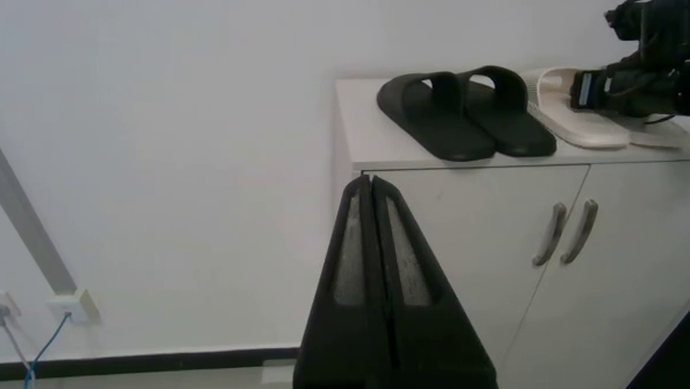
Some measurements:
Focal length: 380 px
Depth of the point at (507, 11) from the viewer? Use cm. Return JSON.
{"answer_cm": 56.5}

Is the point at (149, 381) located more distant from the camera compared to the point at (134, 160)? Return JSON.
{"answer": true}

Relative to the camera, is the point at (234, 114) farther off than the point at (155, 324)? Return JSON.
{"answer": false}

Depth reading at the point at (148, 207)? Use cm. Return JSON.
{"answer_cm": 66.0}

